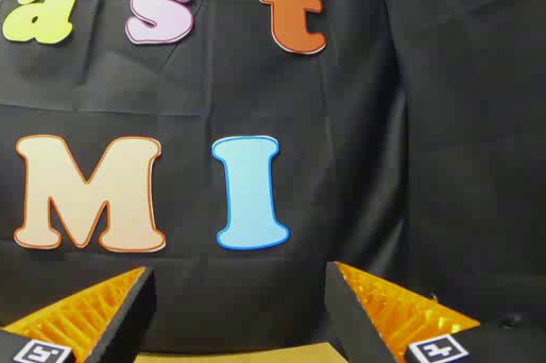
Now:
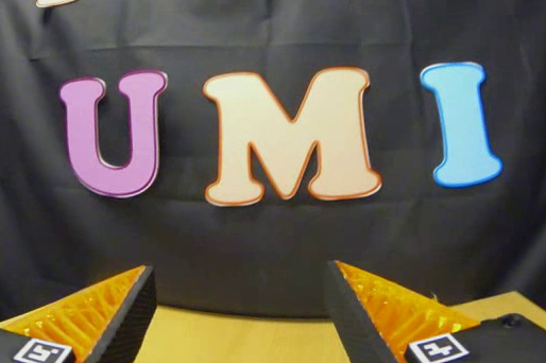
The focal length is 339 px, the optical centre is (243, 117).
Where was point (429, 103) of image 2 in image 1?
[218, 173]
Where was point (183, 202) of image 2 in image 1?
[1, 240]
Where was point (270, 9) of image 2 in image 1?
[85, 75]
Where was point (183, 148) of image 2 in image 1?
[0, 194]
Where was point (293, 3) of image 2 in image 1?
[107, 71]
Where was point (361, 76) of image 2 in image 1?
[154, 146]
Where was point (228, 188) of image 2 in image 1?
[32, 233]
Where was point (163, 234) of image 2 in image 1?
out of view
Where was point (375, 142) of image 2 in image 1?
[162, 205]
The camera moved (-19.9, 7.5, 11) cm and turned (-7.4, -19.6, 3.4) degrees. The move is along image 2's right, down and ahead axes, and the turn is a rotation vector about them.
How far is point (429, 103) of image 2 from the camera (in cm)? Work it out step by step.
Match in image 1: (218, 173)
Lens distortion: too large to triangulate
Depth by eye ≈ 66.9 cm
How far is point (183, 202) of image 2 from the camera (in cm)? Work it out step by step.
Match in image 1: (1, 240)
Lens distortion: too large to triangulate
Depth by eye ≈ 69.4 cm
